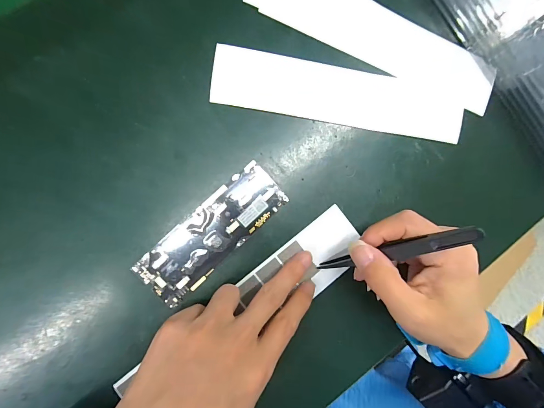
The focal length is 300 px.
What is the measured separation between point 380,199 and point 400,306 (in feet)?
0.310

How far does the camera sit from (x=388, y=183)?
0.256 meters

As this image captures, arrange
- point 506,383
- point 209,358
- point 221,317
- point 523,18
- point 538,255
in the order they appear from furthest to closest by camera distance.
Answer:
point 538,255, point 523,18, point 506,383, point 221,317, point 209,358

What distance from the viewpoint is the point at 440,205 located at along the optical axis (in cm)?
26.7

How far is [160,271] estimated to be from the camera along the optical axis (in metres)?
0.224

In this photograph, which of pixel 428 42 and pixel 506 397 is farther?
pixel 428 42

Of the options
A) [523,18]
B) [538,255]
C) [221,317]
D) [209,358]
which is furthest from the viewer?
[538,255]

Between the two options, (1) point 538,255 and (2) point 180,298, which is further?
(1) point 538,255

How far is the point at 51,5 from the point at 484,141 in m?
0.367

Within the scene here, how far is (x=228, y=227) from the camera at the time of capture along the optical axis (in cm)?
23.3

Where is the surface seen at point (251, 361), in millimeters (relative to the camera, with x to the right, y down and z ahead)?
(-12, 94, 177)

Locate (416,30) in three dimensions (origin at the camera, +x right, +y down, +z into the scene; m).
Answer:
(0.128, -0.153, 0.263)

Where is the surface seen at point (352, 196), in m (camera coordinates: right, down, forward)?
(0.067, -0.006, 0.248)

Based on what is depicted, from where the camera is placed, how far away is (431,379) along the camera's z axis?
0.761ft

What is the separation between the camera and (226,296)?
0.203 m

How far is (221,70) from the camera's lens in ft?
0.773

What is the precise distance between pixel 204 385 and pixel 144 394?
0.111 feet

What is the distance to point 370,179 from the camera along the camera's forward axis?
0.830 feet

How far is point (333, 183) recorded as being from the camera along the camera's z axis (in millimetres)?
246

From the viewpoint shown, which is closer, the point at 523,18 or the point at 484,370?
the point at 484,370

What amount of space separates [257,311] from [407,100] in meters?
0.218

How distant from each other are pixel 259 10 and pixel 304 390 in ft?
1.031

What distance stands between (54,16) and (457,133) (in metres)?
0.337
